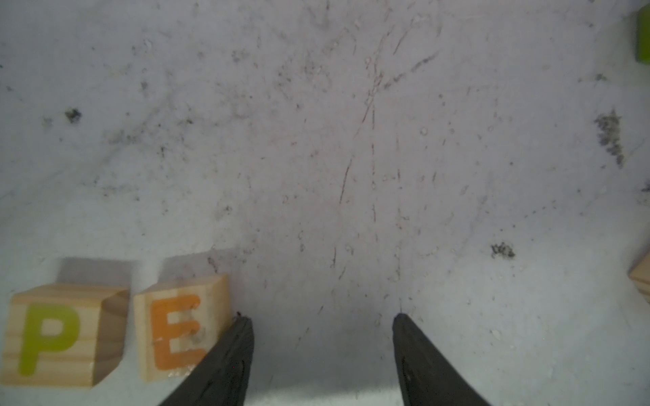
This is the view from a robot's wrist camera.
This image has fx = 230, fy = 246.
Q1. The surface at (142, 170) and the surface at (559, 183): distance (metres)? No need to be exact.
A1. 0.20 metres

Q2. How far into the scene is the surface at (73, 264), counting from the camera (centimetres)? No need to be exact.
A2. 9 centimetres

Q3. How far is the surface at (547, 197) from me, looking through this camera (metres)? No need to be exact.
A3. 0.11 metres

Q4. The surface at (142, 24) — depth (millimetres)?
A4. 101 millimetres

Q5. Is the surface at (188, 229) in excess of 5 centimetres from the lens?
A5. yes

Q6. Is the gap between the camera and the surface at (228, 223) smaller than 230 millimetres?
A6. yes

